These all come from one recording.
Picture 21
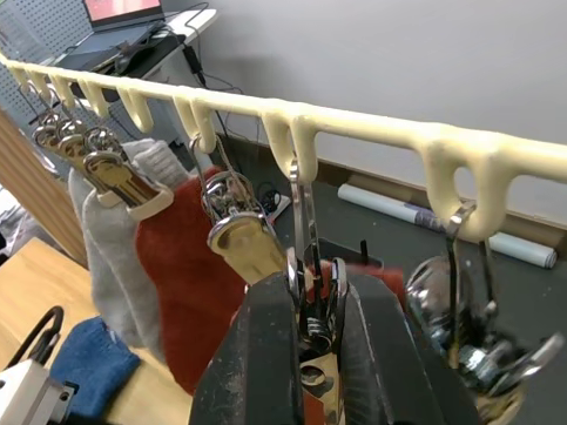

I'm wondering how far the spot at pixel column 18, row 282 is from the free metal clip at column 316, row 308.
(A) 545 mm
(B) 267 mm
A
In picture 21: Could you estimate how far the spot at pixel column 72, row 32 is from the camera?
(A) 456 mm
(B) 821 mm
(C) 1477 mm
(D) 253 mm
C
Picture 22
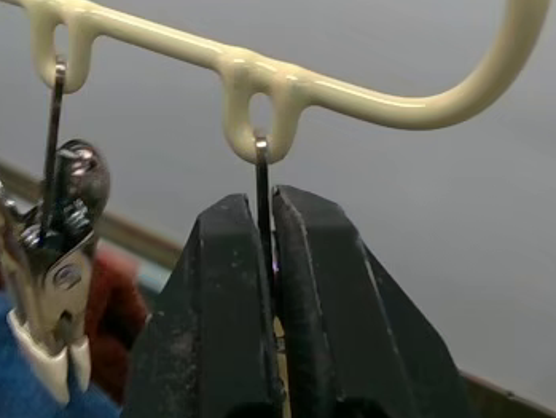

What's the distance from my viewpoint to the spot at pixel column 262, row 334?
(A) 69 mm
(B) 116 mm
A
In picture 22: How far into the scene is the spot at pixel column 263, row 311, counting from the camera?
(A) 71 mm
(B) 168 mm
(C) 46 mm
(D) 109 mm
A
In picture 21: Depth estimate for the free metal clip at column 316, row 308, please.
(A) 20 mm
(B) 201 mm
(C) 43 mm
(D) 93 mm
D
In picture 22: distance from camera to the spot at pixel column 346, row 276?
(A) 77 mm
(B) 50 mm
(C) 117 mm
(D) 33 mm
A
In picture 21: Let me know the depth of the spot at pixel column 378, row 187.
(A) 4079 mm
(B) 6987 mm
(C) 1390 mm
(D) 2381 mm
C
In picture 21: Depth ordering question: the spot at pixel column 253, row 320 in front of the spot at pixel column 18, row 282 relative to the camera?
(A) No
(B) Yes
B
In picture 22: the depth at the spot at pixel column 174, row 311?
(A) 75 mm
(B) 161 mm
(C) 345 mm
A
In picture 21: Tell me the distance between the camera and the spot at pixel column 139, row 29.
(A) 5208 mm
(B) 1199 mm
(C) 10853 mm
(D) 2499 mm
B
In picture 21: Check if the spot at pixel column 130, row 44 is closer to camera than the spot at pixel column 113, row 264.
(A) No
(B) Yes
A
